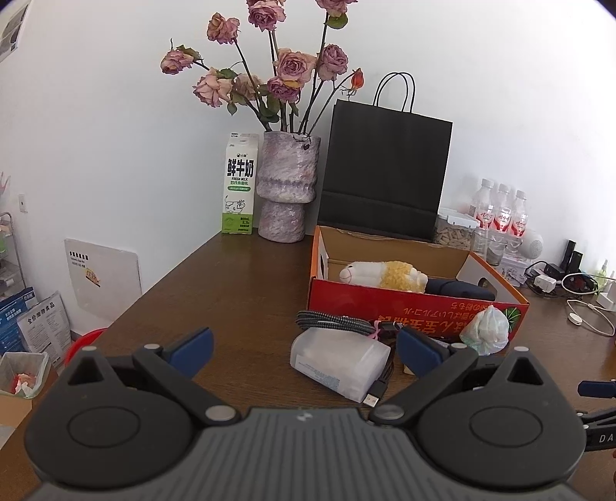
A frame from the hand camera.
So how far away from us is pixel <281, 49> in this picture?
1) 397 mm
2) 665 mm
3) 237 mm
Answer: 1)
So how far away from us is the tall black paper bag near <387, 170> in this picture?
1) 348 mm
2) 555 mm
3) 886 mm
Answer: 2)
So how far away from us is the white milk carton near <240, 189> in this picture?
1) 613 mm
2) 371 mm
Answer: 1)
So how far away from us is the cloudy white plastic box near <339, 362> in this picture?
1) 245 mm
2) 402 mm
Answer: 1)
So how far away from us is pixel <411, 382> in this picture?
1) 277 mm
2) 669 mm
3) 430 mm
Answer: 1)
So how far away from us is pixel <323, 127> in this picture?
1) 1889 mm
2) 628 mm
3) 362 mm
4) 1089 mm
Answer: 2)
